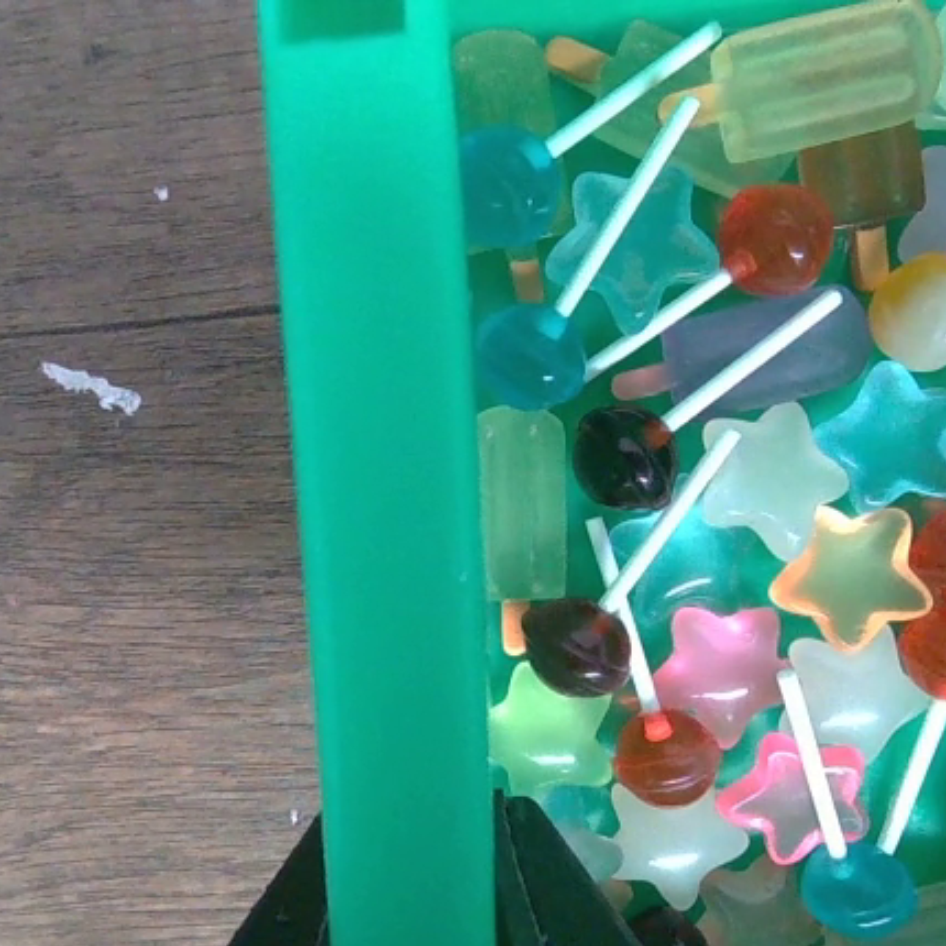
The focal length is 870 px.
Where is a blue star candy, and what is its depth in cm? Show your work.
Pixel: (892, 441)
Edge pixels: (878, 506), (905, 368)
Span in pixels = sqrt((905 - 878)**2 + (506 - 368)**2) = 141 px
Physical span ~ 1.9 cm
Depth = focal length * physical span / span in pixels = 870 * 1.9 / 141 = 11.7 cm
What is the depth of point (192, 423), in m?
0.125
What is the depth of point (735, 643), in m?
0.125
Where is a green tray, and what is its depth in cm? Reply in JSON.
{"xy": [375, 273], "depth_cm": 5.4}
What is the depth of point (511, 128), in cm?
11.1
